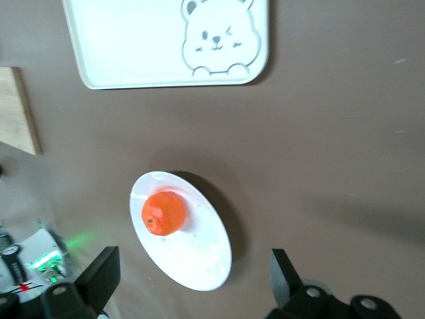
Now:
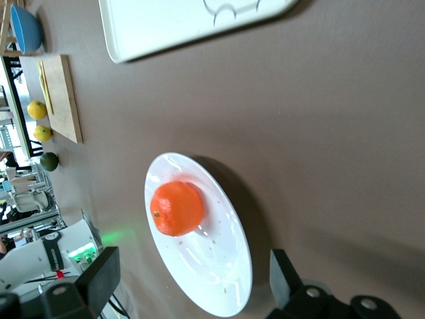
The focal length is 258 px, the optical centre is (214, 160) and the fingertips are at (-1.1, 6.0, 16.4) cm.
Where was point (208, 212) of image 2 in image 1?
[189, 214]
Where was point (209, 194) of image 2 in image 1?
[190, 200]
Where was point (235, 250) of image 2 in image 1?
[216, 240]
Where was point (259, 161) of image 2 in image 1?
[230, 175]
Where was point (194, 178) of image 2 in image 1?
[177, 189]
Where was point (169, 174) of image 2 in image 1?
[154, 186]
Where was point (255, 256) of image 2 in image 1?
[232, 241]
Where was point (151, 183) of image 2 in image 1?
[136, 194]
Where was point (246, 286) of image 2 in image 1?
[227, 264]
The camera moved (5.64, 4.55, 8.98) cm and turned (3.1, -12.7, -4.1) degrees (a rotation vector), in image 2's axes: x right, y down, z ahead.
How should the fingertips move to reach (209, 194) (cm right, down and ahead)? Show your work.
Match in image 1: (190, 200)
Lens distortion: small
Corrected for the turn = (190, 200) rotated by (-3.1, 12.7, 4.1) degrees = (244, 215)
Disparity in x = 244 - 209 = 35 px
Pixels from centre = 244 - 214 = 30 px
Depth = (focal length · move right - pixels from centre · move ahead) / disparity = (258 · 5.64 - 30 · 8.98) / 35 = (1455.12 - 269.4) / 35 = 1185.72 / 35 = 33.9 cm
Right of the camera = (x - centre x) · depth / focal length = (209 - 214) · 33.9 / 258 = -0.7 cm
Down from the camera = (y - centre y) · depth / focal length = (194 - 160) · 33.9 / 258 = 4.5 cm
From the fingertips = (right, down, depth) - fingertips = (-0.7, 4.5, 33.9) - (-1.1, 6.0, 16.4) = (0.4, -1.5, 17.5) cm
Would closing now pinch that exact spot? no
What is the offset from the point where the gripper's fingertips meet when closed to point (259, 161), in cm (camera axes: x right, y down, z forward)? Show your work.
Match in image 1: (230, 175)
Lens distortion: small
Corrected for the turn = (230, 175) rotated by (-3.1, 12.7, 4.1) degrees = (288, 193)
Disparity in y = 193 - 161 = 32 px
Pixels from centre = 193 - 160 = 33 px
Depth = (focal length · move down - pixels from centre · move ahead) / disparity = (258 · 4.55 - 33 · 8.98) / 32 = (1173.9 - 296.34) / 32 = 877.56 / 32 = 27.4 cm
Right of the camera = (x - centre x) · depth / focal length = (259 - 214) · 27.4 / 258 = 4.8 cm
Down from the camera = (y - centre y) · depth / focal length = (161 - 160) · 27.4 / 258 = 0.1 cm
From the fingertips = (right, down, depth) - fingertips = (4.8, 0.1, 27.4) - (-1.1, 6.0, 16.4) = (5.9, -5.9, 11.0) cm
Would closing now pinch that exact spot? no
